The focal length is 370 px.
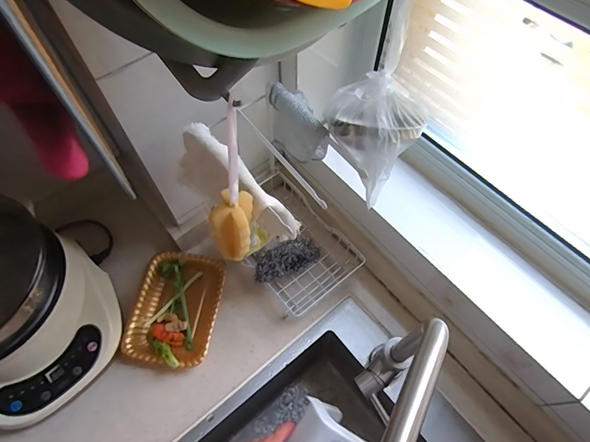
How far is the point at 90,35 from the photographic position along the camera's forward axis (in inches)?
14.15

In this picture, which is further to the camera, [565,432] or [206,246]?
[206,246]

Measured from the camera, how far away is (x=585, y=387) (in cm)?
46.4

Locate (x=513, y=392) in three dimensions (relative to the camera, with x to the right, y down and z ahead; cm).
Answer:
(33.1, 26.0, 56.5)

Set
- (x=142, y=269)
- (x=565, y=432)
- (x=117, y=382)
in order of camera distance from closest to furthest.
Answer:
(x=565, y=432) → (x=117, y=382) → (x=142, y=269)

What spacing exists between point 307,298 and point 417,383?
1.120 ft

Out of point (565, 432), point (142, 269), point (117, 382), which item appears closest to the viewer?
point (565, 432)

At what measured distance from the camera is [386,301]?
663mm

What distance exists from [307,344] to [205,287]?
207 millimetres

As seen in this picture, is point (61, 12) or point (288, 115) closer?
point (61, 12)

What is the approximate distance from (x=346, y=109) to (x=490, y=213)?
12.58 inches

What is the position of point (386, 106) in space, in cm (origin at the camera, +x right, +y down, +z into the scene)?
(9.6, -11.9, 38.9)

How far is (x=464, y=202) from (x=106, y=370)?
0.631m

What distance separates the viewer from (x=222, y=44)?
0.655 ft

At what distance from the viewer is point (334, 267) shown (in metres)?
0.661

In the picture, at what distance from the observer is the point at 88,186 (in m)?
0.762

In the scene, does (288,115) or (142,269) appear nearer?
(288,115)

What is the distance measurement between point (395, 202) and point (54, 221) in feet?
2.264

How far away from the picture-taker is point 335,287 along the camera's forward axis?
0.662m

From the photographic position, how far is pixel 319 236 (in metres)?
0.684

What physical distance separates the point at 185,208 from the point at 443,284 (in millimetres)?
438

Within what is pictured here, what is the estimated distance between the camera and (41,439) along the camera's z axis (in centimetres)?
57.0

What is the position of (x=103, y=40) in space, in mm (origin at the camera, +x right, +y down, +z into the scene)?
(-190, -179, 370)
